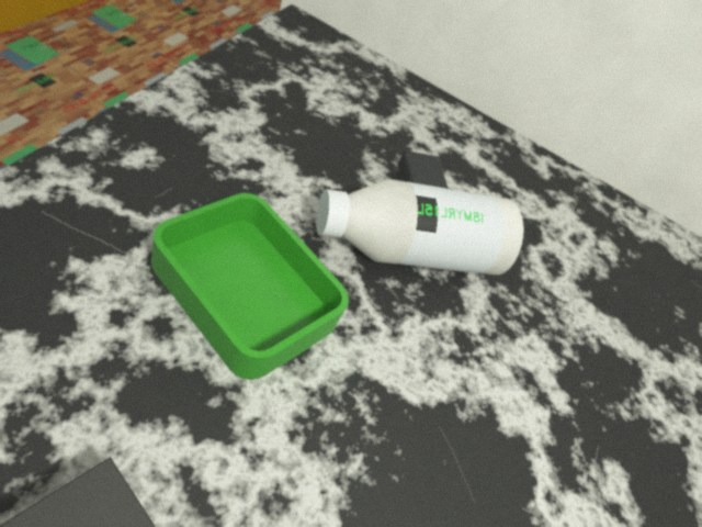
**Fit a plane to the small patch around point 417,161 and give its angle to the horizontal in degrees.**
0 deg

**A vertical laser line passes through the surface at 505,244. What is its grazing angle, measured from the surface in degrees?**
36 deg

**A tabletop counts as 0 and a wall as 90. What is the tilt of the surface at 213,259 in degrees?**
0 deg

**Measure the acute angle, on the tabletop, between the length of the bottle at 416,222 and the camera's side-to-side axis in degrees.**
7 deg

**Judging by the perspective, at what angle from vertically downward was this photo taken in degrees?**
43 deg

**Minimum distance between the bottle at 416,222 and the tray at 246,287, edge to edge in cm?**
1.7 centimeters

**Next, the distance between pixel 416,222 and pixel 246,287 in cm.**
11.4 centimeters

